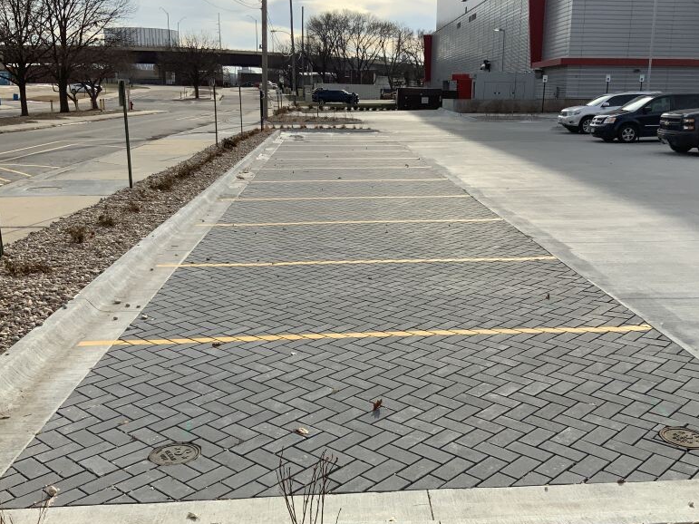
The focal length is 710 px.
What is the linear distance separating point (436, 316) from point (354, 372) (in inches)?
56.4

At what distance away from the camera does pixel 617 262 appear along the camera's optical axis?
8056 mm

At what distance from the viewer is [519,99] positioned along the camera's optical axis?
5383cm

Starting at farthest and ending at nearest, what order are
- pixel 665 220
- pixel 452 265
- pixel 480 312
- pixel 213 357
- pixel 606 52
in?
pixel 606 52 → pixel 665 220 → pixel 452 265 → pixel 480 312 → pixel 213 357

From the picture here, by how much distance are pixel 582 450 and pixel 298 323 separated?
285 centimetres

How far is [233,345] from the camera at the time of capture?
5.63m

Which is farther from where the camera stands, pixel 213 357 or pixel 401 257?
pixel 401 257

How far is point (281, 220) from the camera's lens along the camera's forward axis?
1094 cm

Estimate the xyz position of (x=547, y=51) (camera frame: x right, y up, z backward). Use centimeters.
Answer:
(1483, 1579, -5316)

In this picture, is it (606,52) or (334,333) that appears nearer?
(334,333)

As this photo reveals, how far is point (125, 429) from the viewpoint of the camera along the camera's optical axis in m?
4.25

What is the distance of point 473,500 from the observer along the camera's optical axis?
3.47 meters

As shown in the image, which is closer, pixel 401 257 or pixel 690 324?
pixel 690 324

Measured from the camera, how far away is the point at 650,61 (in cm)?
4542

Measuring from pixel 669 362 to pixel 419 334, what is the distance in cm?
191

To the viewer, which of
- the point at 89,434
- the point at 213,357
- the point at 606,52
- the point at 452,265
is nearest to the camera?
the point at 89,434

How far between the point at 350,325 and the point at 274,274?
6.50ft

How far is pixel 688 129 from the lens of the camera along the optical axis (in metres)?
19.6

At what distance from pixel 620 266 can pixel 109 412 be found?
5728mm

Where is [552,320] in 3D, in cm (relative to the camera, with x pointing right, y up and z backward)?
(177, -51, -612)

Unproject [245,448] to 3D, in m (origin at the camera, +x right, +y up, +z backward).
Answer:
(-0.59, -1.05, -4.01)

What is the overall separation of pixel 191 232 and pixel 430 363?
19.5ft

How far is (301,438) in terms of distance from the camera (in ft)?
13.5
